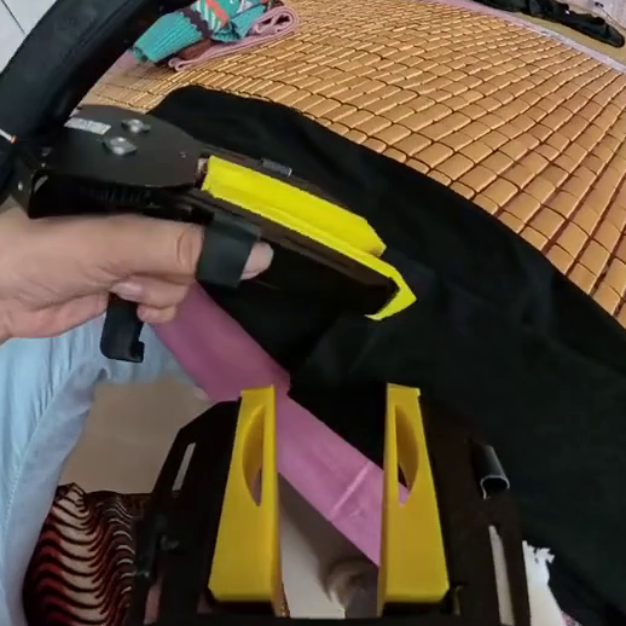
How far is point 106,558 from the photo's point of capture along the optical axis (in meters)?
0.237

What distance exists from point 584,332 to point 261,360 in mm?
238

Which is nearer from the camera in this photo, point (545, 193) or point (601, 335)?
point (601, 335)

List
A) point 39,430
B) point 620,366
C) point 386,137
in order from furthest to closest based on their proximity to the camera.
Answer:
1. point 386,137
2. point 39,430
3. point 620,366

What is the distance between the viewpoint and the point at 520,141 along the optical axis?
0.332 m

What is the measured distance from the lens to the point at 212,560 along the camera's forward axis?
0.181ft

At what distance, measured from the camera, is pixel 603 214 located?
0.266 meters

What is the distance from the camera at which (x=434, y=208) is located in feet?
0.853

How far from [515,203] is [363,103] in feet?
0.748

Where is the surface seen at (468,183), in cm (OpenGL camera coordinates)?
(14.3, 13.0, -29.8)

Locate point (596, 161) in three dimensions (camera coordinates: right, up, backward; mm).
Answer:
(335, 208, -312)

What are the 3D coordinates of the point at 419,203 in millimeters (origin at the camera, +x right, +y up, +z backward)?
(85, 92, -266)

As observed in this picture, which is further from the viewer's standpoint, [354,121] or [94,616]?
[354,121]

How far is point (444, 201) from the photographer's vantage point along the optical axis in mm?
262

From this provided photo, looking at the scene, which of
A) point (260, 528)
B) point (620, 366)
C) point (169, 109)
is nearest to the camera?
point (260, 528)

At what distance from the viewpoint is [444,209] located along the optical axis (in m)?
0.257

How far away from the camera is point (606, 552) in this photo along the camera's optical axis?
0.422 ft

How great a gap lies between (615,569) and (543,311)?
7.55 inches

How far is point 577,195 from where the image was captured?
280mm

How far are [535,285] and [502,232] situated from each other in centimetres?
4.9

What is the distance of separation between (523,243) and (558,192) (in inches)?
4.83

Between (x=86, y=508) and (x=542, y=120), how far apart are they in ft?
2.307

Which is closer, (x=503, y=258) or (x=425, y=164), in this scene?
(x=503, y=258)
